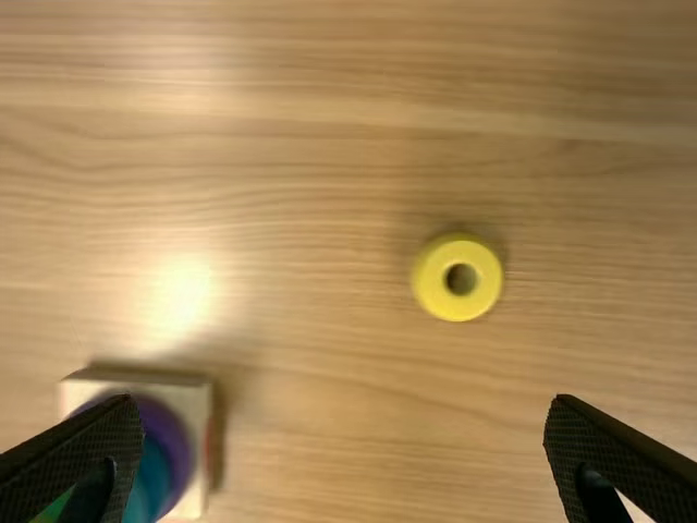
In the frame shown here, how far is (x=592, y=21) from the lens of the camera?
222mm

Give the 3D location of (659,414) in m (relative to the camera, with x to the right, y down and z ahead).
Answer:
(0.192, 0.092, 0.253)

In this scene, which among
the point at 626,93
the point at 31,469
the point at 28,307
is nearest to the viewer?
the point at 31,469

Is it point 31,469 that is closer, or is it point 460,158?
point 31,469

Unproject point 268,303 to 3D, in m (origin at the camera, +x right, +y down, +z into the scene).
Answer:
(-0.043, 0.024, 0.250)

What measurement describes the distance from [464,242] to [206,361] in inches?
6.56

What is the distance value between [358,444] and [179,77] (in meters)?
0.24

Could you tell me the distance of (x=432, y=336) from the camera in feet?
0.82

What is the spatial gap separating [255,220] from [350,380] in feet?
0.36

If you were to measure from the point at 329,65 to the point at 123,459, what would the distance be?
209 millimetres

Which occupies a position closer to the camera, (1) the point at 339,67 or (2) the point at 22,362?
(1) the point at 339,67

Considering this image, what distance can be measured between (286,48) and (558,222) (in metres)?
0.18

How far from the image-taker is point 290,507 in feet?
0.89

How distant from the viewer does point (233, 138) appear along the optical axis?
0.24 metres

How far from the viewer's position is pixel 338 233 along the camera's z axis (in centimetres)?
24.3

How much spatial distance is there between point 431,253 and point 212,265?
126 mm

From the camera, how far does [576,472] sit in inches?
3.22

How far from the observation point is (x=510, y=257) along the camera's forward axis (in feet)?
0.79

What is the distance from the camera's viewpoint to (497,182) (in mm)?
236

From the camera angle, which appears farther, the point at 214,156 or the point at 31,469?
the point at 214,156

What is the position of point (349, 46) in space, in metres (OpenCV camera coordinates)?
(0.004, -0.118, 0.228)

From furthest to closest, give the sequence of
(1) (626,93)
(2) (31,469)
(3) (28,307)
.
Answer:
(3) (28,307) > (1) (626,93) > (2) (31,469)

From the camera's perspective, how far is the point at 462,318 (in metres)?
0.23
